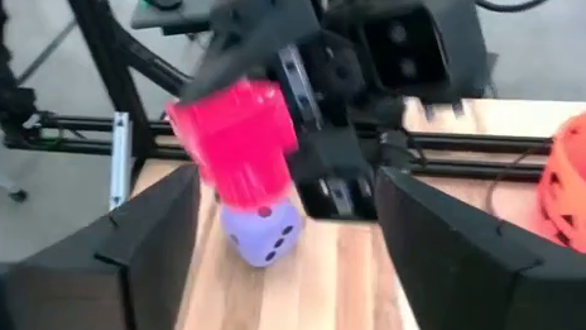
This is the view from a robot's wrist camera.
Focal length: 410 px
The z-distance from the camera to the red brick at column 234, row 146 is 137 mm.
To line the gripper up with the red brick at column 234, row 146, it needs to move 16 mm to the left.
